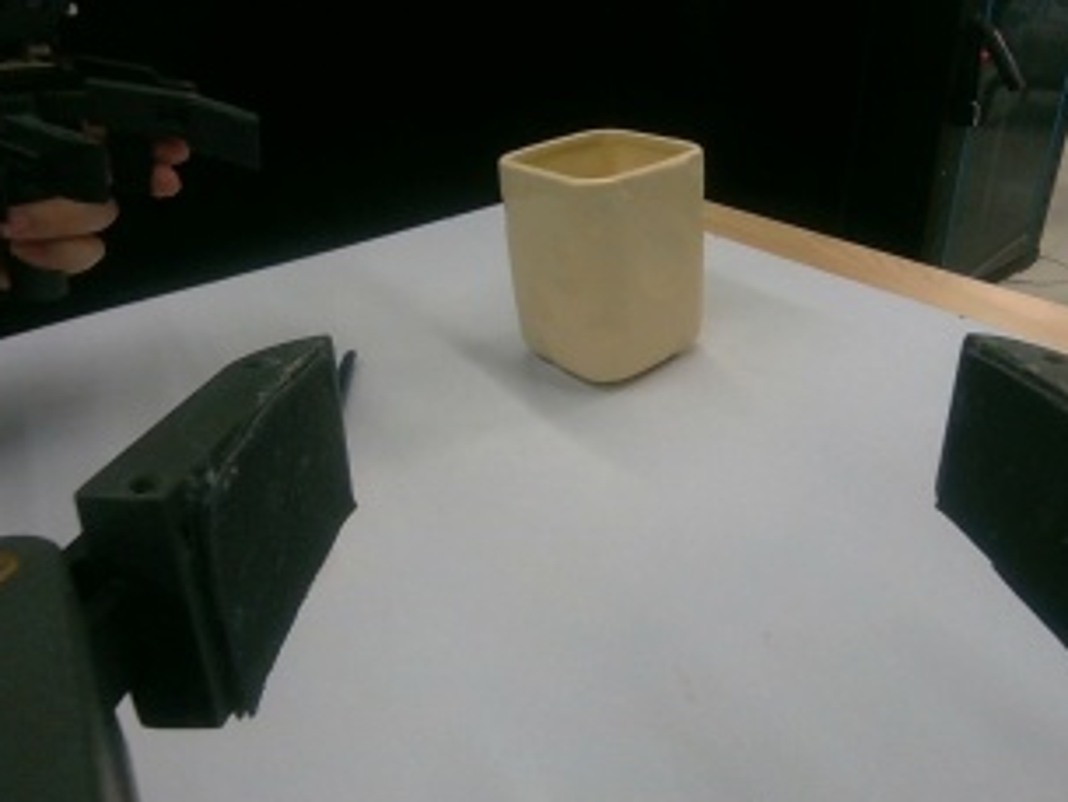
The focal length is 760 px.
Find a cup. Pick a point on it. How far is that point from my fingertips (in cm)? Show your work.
Where the fingertips would meet: at (650, 443), depth ≈ 11.2 cm
Cup: at (600, 187), depth ≈ 33.8 cm
Ahead = object depth - fingertip depth = 33.8 - 11.2 = 22.6 cm
Right of the fingertips ≈ -0.4 cm
Down from the fingertips ≈ -10.0 cm
Straight-line distance = √(ahead² + right² + down²) = √(22.6² + (-0.4)² + (-10.0)²) = 24.7 cm
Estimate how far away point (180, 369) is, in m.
0.453
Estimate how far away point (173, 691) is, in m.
0.074
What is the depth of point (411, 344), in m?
0.463
